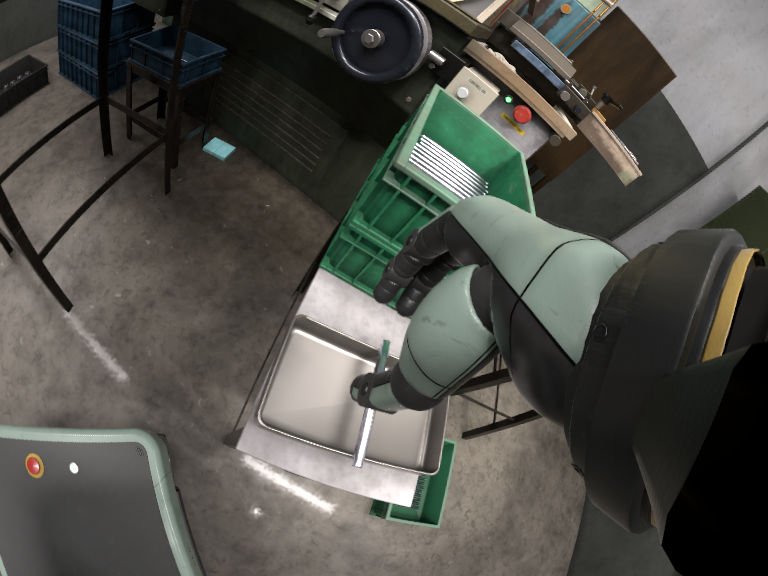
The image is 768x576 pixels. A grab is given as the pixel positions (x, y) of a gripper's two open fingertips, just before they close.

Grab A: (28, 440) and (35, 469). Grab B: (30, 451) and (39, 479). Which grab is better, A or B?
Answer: B

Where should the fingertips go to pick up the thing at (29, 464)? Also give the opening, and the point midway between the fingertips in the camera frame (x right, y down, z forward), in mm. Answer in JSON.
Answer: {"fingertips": [[27, 445], [42, 485]], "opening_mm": 79, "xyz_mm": [-647, 329, 263]}

